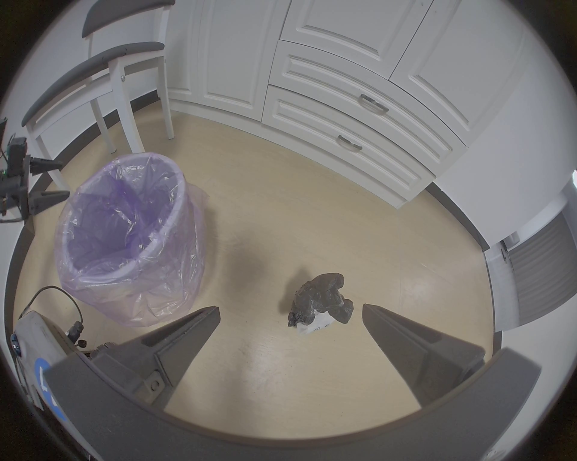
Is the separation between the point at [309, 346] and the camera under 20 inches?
Yes
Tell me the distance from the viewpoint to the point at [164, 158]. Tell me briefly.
7.9 inches.
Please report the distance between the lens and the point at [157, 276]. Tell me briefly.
About 5.8 inches.
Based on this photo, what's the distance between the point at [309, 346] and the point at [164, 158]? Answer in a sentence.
I get 19.8 inches.
